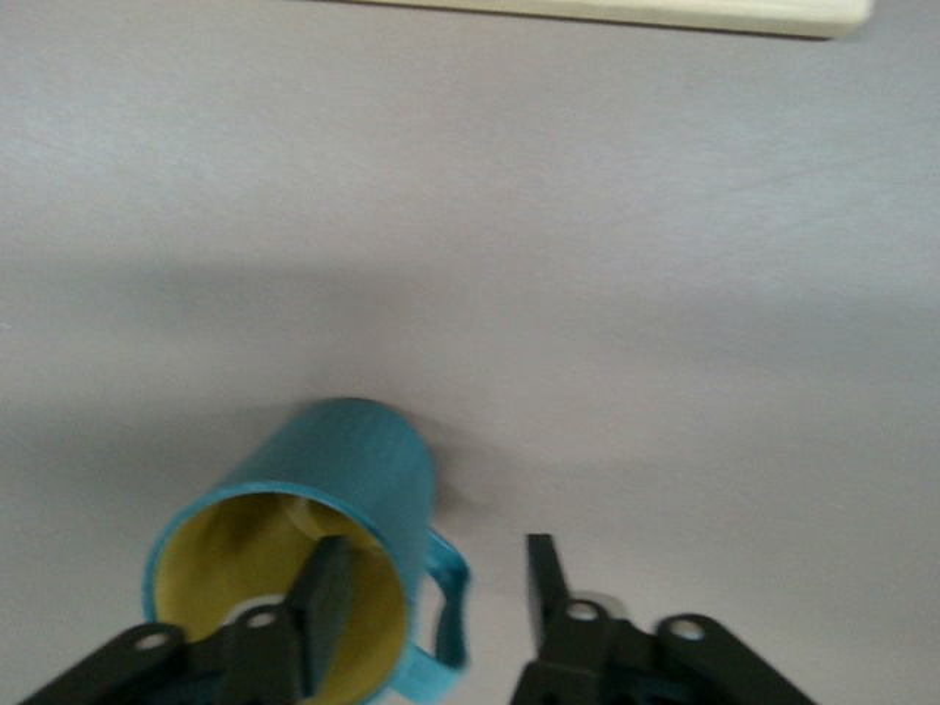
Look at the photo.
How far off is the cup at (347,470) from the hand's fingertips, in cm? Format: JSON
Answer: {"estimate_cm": 4.0}
